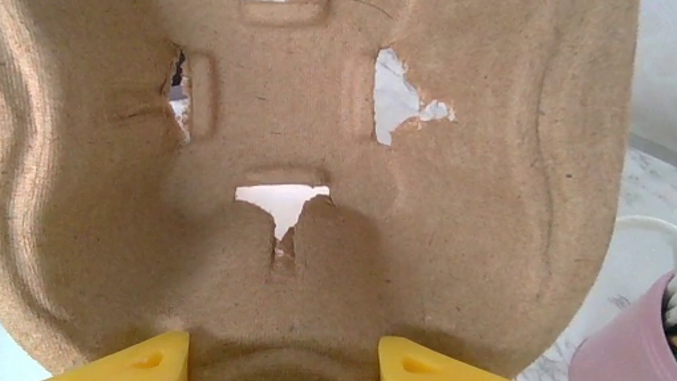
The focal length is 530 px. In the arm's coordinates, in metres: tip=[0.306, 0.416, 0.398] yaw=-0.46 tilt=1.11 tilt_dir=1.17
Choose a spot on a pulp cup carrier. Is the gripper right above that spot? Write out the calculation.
Pulp cup carrier: at (280, 105)
Spot straight below the gripper: (282, 361)
Gap right in the picture: about 0.001 m
Gap up in the picture: about 0.053 m
Picture right, in the arm's axes = (cos(yaw), sin(yaw)) = (cos(-0.46), sin(-0.46)) = (0.896, -0.444)
Picture up, in the arm's axes = (-sin(yaw), cos(yaw)) = (0.444, 0.896)
Move = gap right * picture right + gap up * picture up = 0.001 * (0.896, -0.444) + 0.053 * (0.444, 0.896) = (0.024, 0.047) m
New position = tip + move = (0.306, 0.416) + (0.024, 0.047) = (0.330, 0.463) m
Length of the move = sqrt(0.024^2 + 0.047^2) = 0.053 m
Lined up (within 0.02 m)? 0.053 >= 0.02, so no
